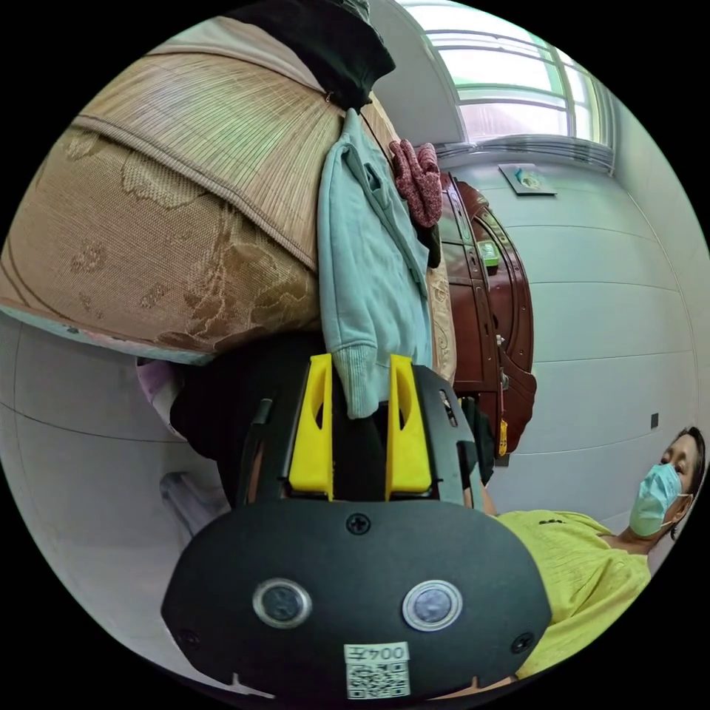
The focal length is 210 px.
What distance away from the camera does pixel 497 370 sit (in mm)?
1098

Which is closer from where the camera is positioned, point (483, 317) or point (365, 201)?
point (365, 201)

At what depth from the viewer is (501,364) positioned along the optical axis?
1188mm

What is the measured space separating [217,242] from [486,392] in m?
1.334

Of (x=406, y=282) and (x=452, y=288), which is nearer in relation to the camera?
(x=406, y=282)

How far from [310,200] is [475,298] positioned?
4.321 ft

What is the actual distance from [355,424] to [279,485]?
0.143 m

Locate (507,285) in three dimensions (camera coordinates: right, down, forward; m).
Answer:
(1.129, -0.570, 1.261)

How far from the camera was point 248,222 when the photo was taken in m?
0.136

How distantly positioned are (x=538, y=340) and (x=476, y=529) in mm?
1690

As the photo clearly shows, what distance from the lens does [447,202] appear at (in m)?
1.442

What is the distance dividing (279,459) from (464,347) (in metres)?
1.288

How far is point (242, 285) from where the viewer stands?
6.30 inches

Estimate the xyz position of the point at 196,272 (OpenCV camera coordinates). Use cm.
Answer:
(-12.6, -7.0, 12.6)

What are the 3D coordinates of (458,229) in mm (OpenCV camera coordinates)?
(810, -1052, 1359)

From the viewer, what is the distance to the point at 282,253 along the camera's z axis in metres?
0.174

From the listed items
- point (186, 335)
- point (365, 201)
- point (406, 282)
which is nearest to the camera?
point (186, 335)

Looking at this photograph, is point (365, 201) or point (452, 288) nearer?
point (365, 201)

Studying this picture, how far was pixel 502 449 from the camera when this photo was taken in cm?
101.5

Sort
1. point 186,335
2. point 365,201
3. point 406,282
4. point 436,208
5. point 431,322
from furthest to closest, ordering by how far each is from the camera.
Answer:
point 431,322 > point 436,208 > point 406,282 > point 365,201 > point 186,335

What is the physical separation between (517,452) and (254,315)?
1.629 meters

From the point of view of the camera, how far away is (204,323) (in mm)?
170

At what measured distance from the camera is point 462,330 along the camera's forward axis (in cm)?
117.6
